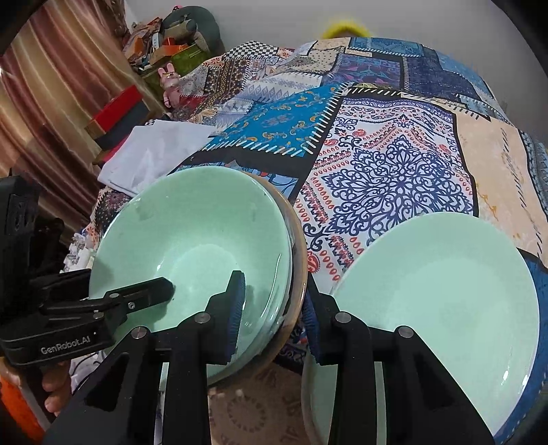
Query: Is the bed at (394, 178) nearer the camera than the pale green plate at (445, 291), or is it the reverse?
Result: The pale green plate.
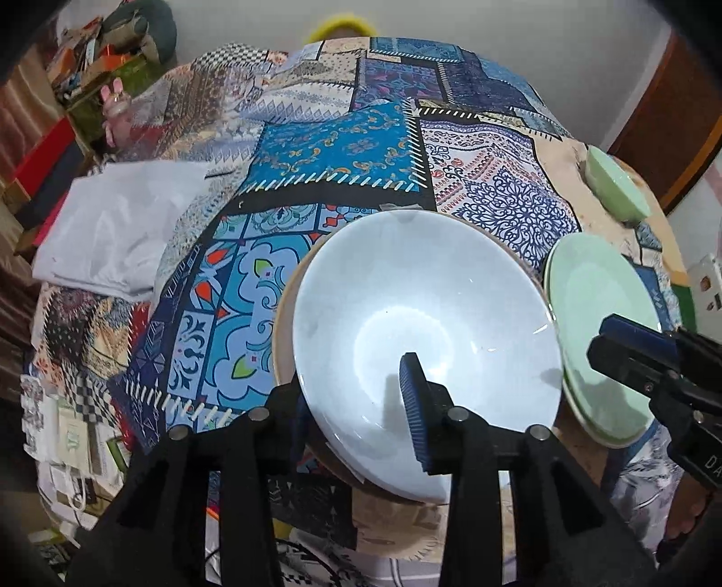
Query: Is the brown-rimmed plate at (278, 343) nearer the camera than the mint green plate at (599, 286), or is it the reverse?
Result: The brown-rimmed plate.
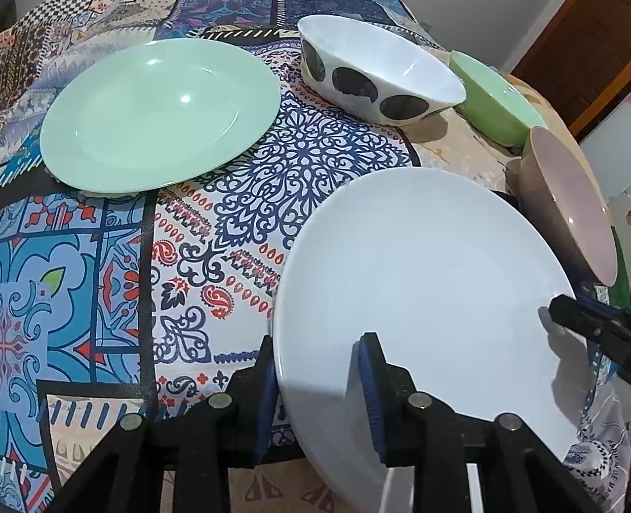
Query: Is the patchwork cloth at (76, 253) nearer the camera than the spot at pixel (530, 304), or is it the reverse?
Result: The patchwork cloth at (76, 253).
